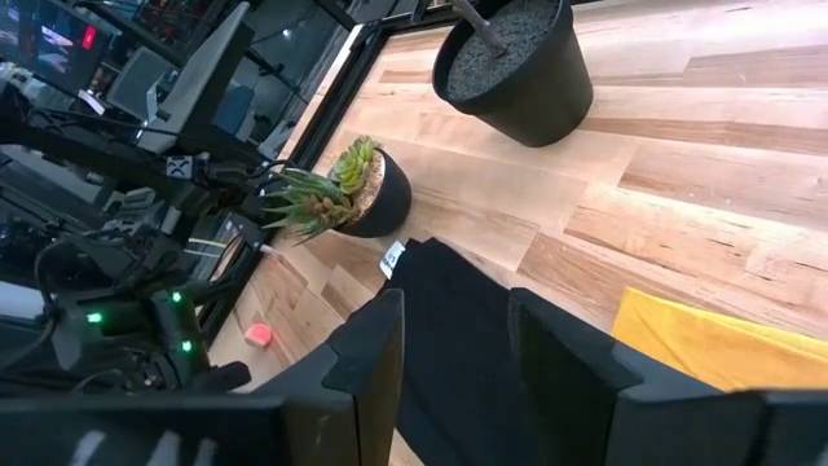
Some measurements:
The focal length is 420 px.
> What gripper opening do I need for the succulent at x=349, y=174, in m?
0.059 m.
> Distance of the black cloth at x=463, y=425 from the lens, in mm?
304 mm.
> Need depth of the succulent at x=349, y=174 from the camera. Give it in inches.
17.6 in.
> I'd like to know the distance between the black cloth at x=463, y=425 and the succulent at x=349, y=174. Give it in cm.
27.1 cm.
